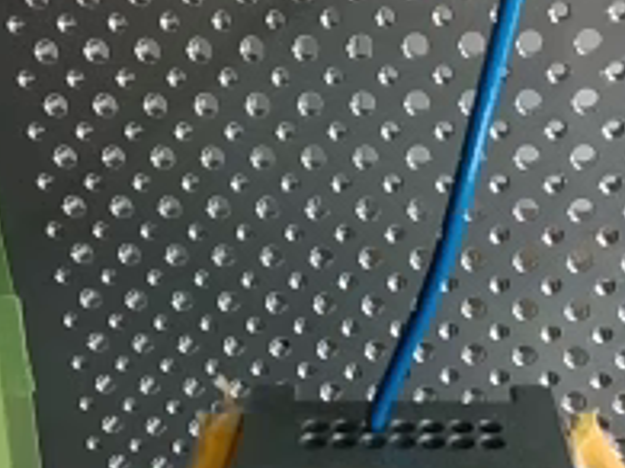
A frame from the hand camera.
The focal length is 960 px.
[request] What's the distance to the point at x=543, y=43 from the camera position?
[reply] ~33.7 centimeters
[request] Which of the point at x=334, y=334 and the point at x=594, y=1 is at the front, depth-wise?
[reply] the point at x=594, y=1
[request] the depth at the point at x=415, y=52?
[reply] ~35.0 centimeters
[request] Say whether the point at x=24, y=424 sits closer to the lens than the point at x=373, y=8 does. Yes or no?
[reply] no
